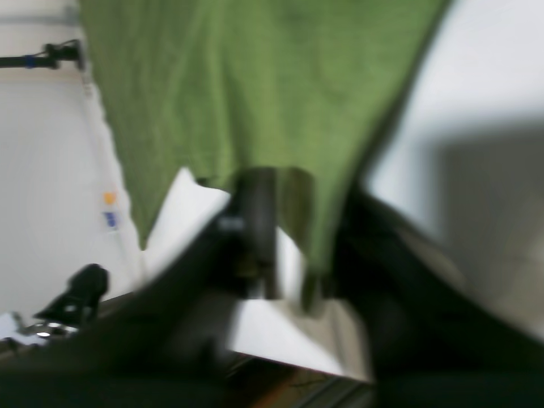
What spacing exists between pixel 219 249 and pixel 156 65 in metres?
0.23

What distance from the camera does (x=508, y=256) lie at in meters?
0.07

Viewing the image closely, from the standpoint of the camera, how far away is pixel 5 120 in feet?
2.93

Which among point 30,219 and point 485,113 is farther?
point 30,219

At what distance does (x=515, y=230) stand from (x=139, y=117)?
0.35 m

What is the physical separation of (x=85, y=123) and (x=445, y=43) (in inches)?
43.10

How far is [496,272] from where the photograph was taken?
0.233 ft

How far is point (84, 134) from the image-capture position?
3.162 feet

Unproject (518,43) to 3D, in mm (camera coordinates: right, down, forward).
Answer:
(48, -31, 57)

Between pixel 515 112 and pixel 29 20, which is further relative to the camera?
pixel 29 20

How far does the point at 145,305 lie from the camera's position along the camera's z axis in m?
0.06

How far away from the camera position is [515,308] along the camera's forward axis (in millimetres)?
70

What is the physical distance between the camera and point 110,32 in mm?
374

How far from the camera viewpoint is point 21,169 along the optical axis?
89.5cm

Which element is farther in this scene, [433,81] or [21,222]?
[21,222]

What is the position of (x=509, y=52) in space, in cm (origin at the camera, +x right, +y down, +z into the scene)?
(4.8, -3.1, 5.8)

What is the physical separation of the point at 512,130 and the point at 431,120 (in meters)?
0.02

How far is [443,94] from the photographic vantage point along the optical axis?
0.07 meters

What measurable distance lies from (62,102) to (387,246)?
3.683 ft

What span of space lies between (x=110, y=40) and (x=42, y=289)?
30.61 inches

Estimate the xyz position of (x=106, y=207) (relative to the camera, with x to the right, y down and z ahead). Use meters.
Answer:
(-0.487, 0.009, 0.965)
